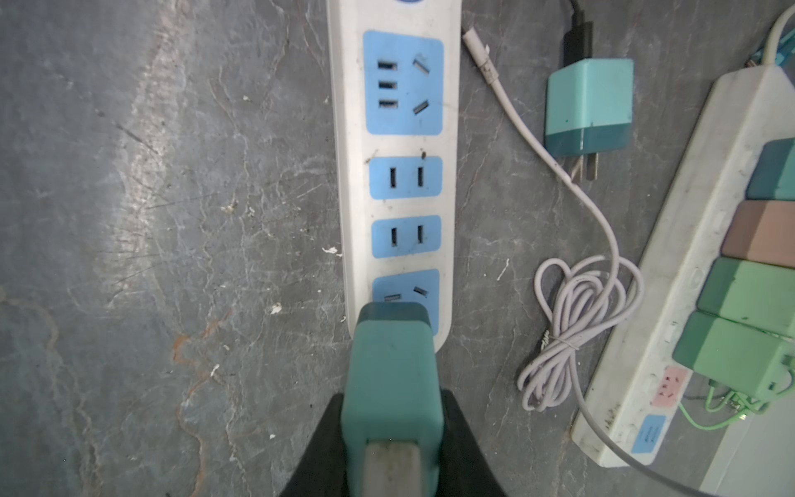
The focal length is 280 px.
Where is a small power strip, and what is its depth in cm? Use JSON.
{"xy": [393, 40], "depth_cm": 10.6}
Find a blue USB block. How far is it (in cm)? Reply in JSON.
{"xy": [589, 90], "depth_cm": 14.6}
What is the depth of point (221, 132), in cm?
11.8
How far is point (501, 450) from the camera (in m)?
0.223
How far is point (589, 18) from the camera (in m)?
0.168
